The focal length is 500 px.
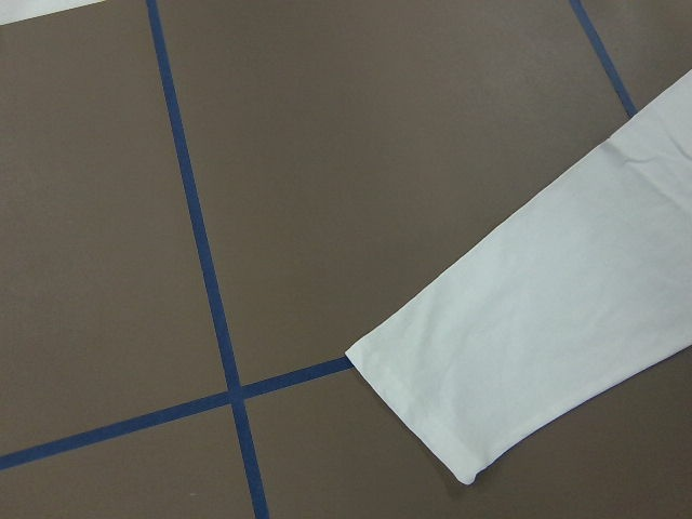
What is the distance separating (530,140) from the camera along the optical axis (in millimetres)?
446

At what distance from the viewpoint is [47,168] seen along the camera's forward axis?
43.6 centimetres

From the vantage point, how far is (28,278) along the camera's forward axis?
409mm

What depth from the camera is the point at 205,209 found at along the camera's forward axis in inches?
16.79

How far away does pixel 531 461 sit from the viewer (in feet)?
1.22

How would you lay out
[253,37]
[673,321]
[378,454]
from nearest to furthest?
1. [378,454]
2. [673,321]
3. [253,37]

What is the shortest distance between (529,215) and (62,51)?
452 millimetres

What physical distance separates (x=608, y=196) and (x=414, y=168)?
0.17 meters

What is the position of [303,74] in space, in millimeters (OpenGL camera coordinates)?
(-40, 174, -464)

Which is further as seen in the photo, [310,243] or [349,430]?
[310,243]

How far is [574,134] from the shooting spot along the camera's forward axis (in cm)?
44.8

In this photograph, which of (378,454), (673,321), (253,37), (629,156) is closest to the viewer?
(378,454)

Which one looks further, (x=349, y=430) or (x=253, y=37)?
(x=253, y=37)

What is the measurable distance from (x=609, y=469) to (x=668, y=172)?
10.08 inches

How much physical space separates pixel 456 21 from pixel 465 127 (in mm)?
115

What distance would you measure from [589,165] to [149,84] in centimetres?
40.0

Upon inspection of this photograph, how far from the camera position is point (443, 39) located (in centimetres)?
47.6

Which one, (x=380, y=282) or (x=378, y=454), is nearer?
(x=378, y=454)

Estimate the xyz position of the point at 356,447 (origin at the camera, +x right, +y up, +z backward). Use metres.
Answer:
(0.007, -0.137, -0.374)

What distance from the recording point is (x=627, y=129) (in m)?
0.45

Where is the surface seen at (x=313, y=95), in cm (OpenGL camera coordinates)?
(-3.1, 15.2, -45.8)

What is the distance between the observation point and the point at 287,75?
1.523ft

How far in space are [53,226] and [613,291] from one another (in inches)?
18.33
